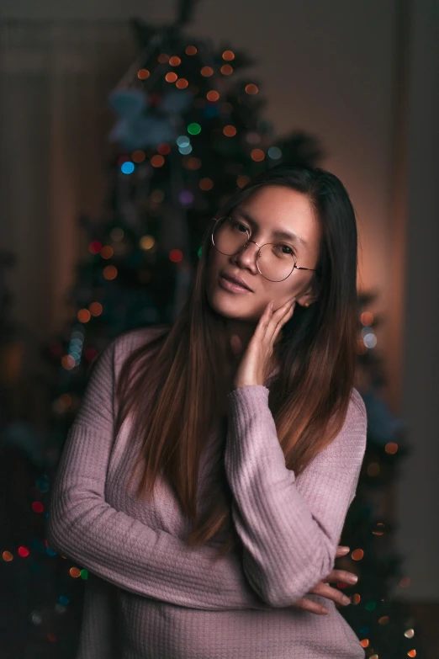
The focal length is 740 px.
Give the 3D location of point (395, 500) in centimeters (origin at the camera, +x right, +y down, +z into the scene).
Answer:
(94, 91, 394)

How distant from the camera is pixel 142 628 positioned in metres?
1.40

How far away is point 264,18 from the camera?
397 cm

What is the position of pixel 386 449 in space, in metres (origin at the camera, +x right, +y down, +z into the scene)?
(0.68, 0.49, 2.98)

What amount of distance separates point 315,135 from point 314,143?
108cm

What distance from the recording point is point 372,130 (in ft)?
13.1

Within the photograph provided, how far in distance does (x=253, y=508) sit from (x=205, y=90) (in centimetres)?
198

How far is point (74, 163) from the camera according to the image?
415 cm

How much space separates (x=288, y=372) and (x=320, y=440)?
8.0 inches

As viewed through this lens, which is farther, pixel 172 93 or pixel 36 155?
pixel 36 155

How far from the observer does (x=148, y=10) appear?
157 inches

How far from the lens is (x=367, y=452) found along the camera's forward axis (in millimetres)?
3016

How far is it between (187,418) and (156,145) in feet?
5.12

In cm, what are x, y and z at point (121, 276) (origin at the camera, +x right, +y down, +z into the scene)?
(-38, -20, 285)

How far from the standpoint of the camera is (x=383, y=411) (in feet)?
10.1

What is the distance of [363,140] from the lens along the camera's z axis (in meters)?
4.00

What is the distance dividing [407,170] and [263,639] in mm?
2925

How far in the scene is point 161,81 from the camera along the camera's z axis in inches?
113

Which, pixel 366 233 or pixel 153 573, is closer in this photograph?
pixel 153 573

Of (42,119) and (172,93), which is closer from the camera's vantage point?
(172,93)

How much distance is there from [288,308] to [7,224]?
2.96 m

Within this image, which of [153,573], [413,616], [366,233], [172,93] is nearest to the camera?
[153,573]

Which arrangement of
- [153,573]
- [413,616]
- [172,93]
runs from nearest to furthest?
1. [153,573]
2. [172,93]
3. [413,616]
